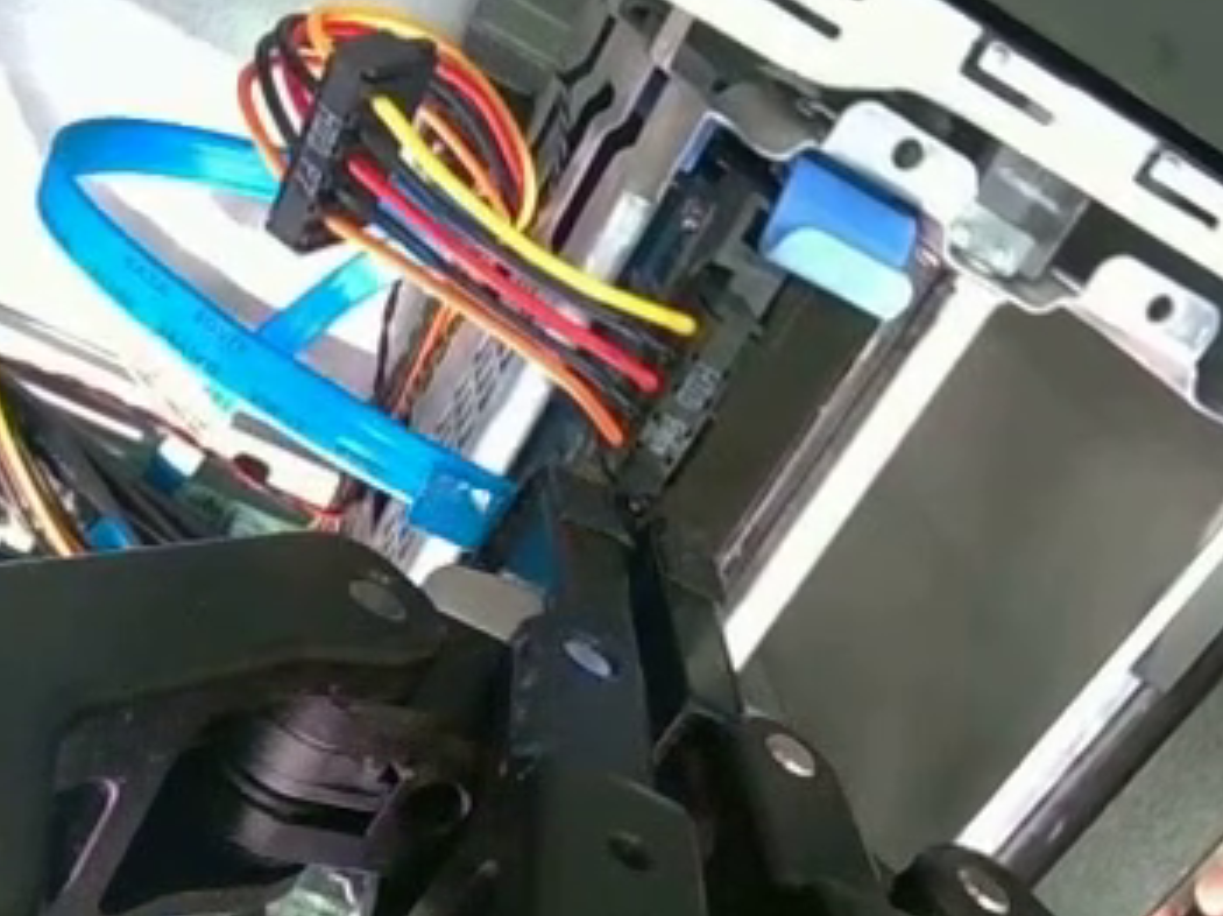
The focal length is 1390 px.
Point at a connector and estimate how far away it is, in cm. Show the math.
Pixel: (382, 64)
Edge pixels: (296, 250), (397, 35)
Span in pixels = √((397 - 296)² + (250 - 35)²) = 238 px
Real span ≈ 2.6 cm
Depth = focal length × real span / span in pixels = 1390 × 2.6 / 238 = 15.2 cm
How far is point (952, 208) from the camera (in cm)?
14.9
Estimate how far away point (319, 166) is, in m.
0.153
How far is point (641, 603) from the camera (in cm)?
14.7
